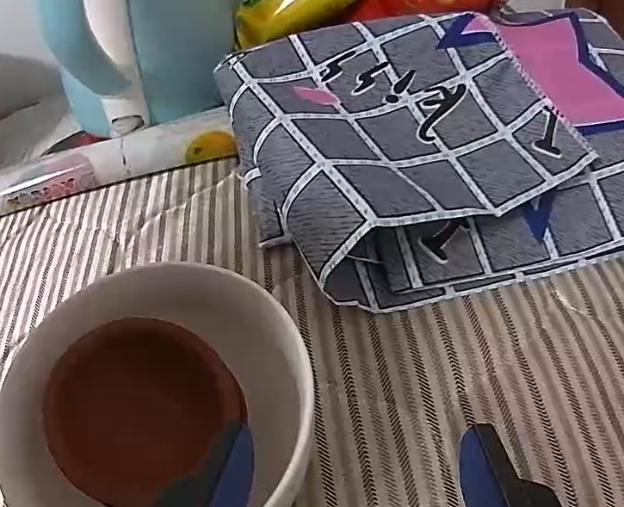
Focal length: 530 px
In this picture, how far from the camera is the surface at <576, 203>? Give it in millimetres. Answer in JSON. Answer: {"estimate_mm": 265}
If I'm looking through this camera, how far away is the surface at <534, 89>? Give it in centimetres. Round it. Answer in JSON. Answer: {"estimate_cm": 28}
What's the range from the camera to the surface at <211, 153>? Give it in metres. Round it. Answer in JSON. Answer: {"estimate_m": 0.34}
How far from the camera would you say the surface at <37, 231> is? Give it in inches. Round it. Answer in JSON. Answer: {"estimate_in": 13}
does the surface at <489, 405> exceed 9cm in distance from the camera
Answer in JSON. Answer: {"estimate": true}
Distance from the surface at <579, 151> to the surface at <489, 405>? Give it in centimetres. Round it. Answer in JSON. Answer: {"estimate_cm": 15}
